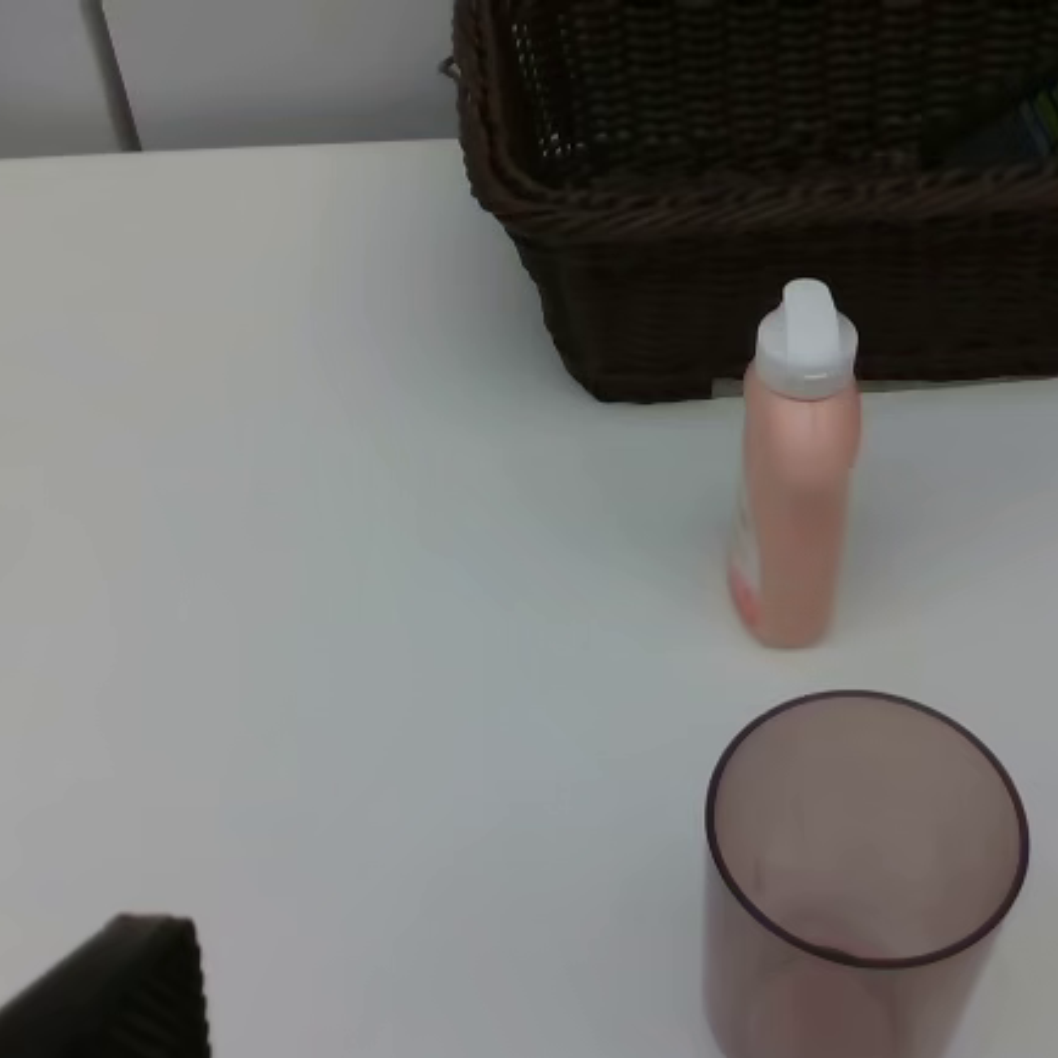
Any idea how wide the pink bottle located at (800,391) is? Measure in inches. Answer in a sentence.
To fit around the pink bottle located at (800,391), the fingers should spread 1.2 inches.
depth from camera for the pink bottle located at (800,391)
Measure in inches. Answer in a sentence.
From the lens, the pink bottle located at (800,391) is about 16.0 inches away.
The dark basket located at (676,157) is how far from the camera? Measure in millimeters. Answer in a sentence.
The depth of the dark basket located at (676,157) is 624 millimeters.
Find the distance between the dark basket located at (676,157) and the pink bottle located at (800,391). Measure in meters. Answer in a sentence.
The segment joining the dark basket located at (676,157) and the pink bottle located at (800,391) has a length of 0.254 meters.
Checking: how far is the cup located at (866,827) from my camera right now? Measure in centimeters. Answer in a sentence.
The cup located at (866,827) is at a depth of 37.0 centimeters.
